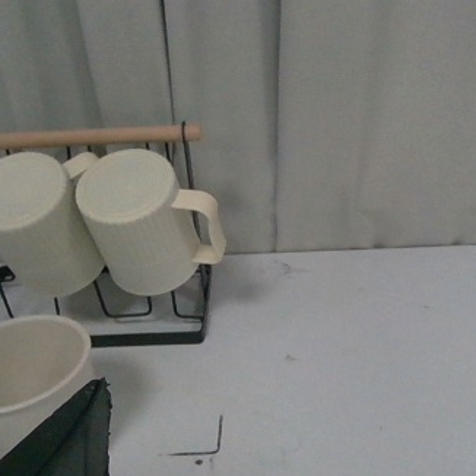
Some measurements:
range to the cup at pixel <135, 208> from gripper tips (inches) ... 13.4
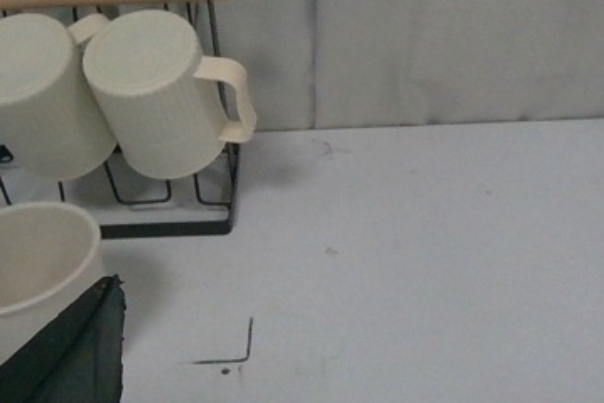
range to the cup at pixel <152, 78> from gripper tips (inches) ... 13.4
